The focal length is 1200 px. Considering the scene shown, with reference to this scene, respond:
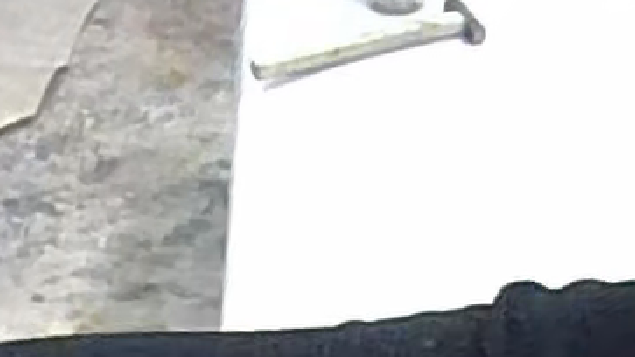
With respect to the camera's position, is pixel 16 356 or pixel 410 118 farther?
pixel 410 118

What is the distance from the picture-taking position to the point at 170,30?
2.458 meters

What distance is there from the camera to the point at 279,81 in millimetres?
1138

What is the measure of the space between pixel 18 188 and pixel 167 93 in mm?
316

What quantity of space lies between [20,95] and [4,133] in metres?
0.074

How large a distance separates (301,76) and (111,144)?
1.077 meters

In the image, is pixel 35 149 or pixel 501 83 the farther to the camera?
pixel 35 149

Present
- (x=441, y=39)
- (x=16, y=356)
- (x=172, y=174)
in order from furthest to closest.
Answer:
(x=172, y=174), (x=441, y=39), (x=16, y=356)

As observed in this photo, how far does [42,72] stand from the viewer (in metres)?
2.115

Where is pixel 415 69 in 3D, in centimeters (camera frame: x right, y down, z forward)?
(9.9, -11.0, 121.3)

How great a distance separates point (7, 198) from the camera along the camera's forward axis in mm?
2125

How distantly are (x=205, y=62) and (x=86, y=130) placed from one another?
1.092ft

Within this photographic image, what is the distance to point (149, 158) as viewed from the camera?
6.833 feet

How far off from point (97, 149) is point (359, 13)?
39.01 inches

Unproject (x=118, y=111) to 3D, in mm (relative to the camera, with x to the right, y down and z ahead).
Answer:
(-365, -123, 2201)

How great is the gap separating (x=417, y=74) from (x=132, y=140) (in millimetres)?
1038

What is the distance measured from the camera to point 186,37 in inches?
95.82

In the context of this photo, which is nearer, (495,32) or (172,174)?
(495,32)

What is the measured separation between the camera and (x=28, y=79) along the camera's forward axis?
2.112 m

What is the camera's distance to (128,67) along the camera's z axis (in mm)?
2231

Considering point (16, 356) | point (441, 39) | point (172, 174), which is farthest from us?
point (172, 174)

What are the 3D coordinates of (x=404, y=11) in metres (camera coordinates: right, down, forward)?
(0.089, -0.169, 1.224)

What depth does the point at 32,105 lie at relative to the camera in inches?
83.84
